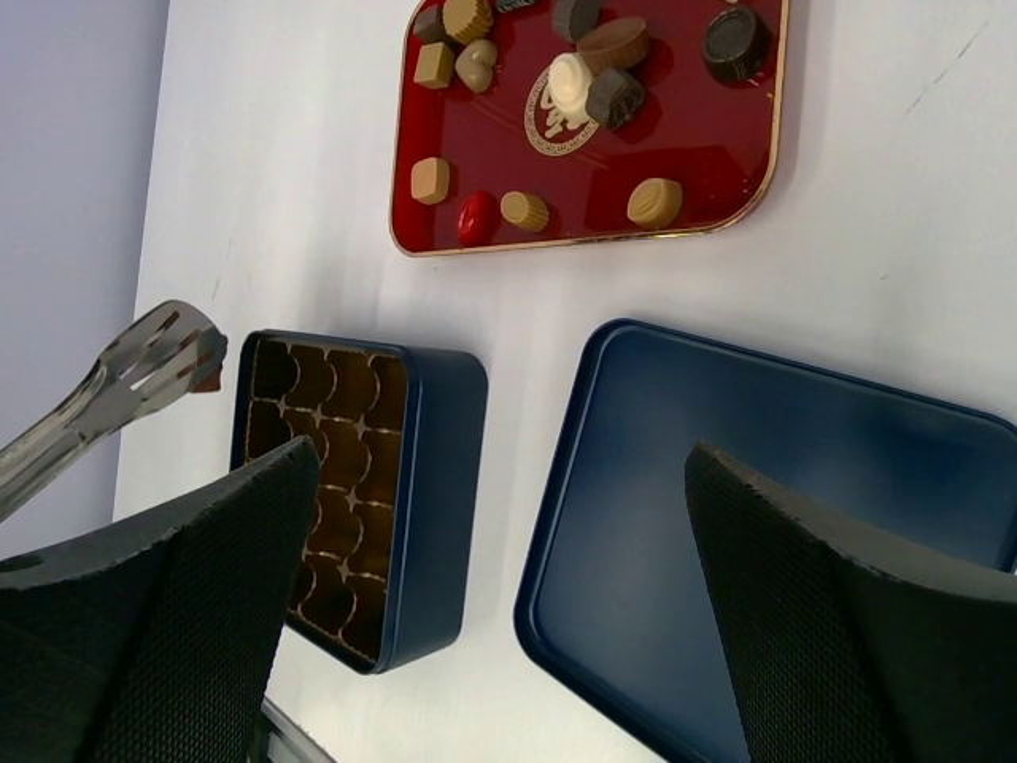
If you swept your eyes up from the bottom edge of the picture, which of the tan cube at (436, 62) or the red sweet would you come to first?
the red sweet
After mirroring the image top-to-bottom, which would appear higher, the tan cube at (436, 62) or the red sweet?
the red sweet
